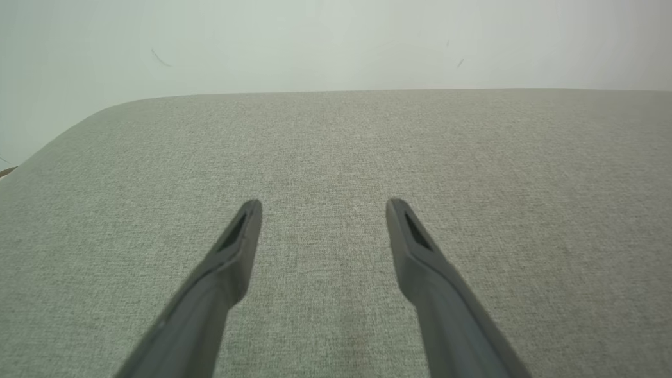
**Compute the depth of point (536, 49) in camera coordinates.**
about 57.2 cm

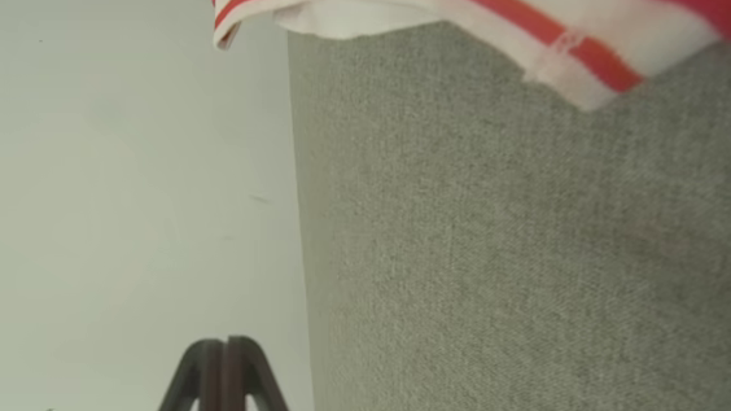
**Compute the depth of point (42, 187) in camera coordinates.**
about 47.4 cm

